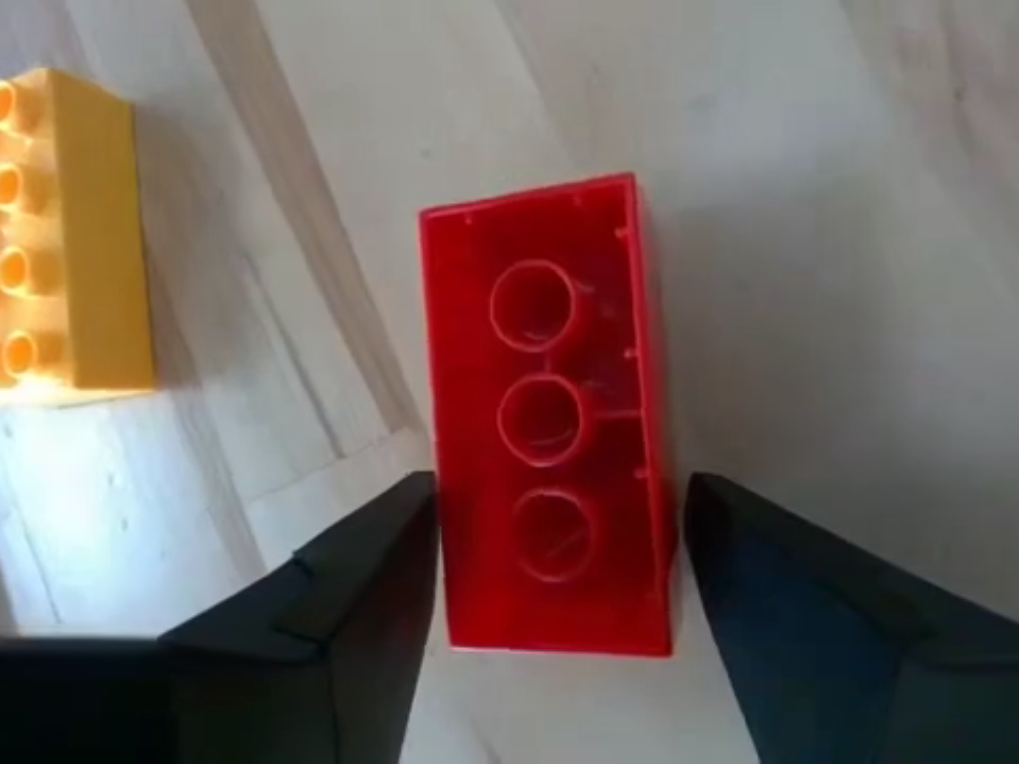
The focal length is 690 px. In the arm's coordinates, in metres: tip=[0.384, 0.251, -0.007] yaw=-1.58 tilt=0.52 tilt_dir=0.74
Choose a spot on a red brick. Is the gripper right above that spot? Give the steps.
Red brick: at (548, 414)
Going straight down, the gripper lands at: (578, 508)
Gap right in the picture ≈ 0.002 m
Gap up in the picture ≈ 0.016 m
Picture right, in the arm's axes = (cos(yaw), sin(yaw)) = (cos(-1.58), sin(-1.58)) = (-0.009, -1.000)
Picture up, in the arm's axes = (-sin(yaw), cos(yaw)) = (1.000, -0.009)
Move = gap right × picture right + gap up × picture up = 0.002 × (-0.009, -1.000) + 0.016 × (1.000, -0.009) = (0.016, -0.002) m
Goal = tip + move = (0.384, 0.251) + (0.016, -0.002) = (0.400, 0.249) m
Length of the move = √(0.016² + (-0.002)²) = 0.016 m
Lined up (within 0.02 m)? 0.016 < 0.02, so yes
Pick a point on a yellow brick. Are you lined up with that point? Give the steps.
Yellow brick: at (39, 234)
Going straight down, the gripper lands at: (578, 508)
Gap right in the picture ≈ -0.100 m
Gap up in the picture ≈ 0.050 m
Picture right, in the arm's axes = (cos(yaw), sin(yaw)) = (cos(-1.58), sin(-1.58)) = (-0.009, -1.000)
Picture up, in the arm's axes = (-sin(yaw), cos(yaw)) = (1.000, -0.009)
Move = gap right × picture right + gap up × picture up = -0.100 × (-0.009, -1.000) + 0.050 × (1.000, -0.009) = (0.051, 0.100) m
Goal = tip + move = (0.384, 0.251) + (0.051, 0.100) = (0.435, 0.351) m
Length of the move = √(0.051² + 0.100²) = 0.112 m
Lined up (within 0.02 m)? 0.112 ≥ 0.02, so no
